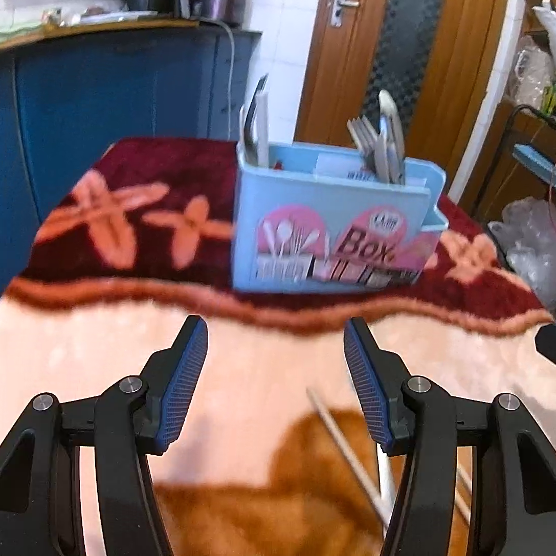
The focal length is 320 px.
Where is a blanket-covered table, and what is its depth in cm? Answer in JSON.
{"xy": [81, 352], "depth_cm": 17.8}
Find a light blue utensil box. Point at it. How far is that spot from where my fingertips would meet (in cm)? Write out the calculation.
Where the fingertips would meet: pixel (278, 323), depth ≈ 13.1 cm
Light blue utensil box: pixel (332, 229), depth ≈ 22.9 cm
Forward = object depth - fingertip depth = 22.9 - 13.1 = 9.8 cm
Right of the fingertips ≈ 3.9 cm
Down from the fingertips ≈ -4.3 cm
Straight-line distance = √(forward² + right² + down²) = √(9.8² + 3.9² + (-4.3)²) = 11.4 cm
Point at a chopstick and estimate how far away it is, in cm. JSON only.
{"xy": [347, 449], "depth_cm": 15.7}
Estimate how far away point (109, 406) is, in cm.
6.5
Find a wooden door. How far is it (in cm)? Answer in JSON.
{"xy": [403, 19], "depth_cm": 106.0}
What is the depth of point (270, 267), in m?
0.247
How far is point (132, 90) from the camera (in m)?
0.735
